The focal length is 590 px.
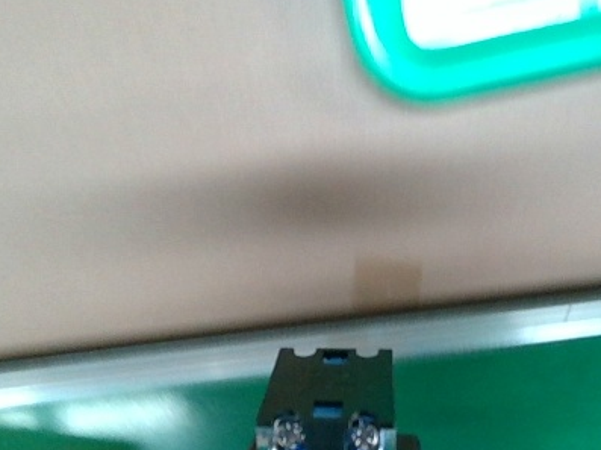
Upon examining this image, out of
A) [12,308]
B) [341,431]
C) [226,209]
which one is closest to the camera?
[341,431]

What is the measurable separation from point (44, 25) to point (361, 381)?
209mm

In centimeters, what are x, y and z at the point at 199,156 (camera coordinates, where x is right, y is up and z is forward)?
(-4.2, 2.8, 25.6)

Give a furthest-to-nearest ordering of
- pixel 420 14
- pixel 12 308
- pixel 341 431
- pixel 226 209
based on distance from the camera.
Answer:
pixel 12 308 > pixel 226 209 > pixel 420 14 > pixel 341 431

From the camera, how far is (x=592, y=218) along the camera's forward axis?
0.767ft

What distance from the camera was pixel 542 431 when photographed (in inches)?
8.22

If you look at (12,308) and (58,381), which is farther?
(12,308)

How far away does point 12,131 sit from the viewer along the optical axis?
267mm

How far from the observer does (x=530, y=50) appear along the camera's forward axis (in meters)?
0.218

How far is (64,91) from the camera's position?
0.853 feet

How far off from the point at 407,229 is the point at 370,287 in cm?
3.1

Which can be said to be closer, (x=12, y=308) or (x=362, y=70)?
(x=362, y=70)

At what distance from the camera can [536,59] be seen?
8.52 inches

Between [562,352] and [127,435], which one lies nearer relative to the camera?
[562,352]

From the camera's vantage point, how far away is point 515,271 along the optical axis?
0.244m

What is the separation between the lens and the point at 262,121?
0.249 m

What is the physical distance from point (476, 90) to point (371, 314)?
4.15 inches

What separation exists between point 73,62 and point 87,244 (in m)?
0.077

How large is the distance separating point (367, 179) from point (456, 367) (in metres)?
0.086

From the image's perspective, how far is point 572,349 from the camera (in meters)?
0.200

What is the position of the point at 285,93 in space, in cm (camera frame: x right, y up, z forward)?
(-0.5, 5.3, 24.4)

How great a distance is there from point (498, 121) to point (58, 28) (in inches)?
7.18

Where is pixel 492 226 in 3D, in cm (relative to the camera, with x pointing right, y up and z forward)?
(8.2, -0.1, 24.1)
